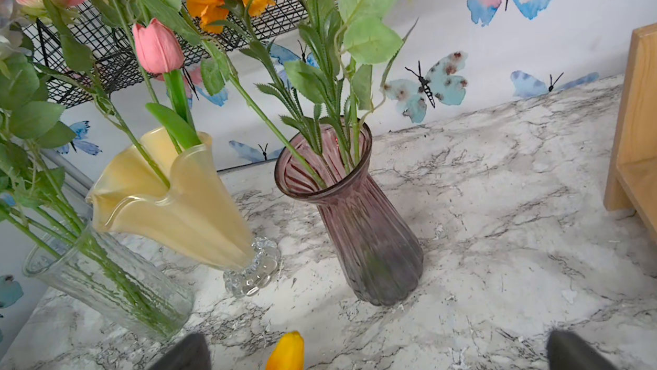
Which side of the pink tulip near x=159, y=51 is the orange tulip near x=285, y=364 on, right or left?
right
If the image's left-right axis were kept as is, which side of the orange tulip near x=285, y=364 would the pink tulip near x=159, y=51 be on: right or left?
left
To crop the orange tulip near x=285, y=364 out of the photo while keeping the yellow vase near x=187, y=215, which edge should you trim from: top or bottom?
bottom
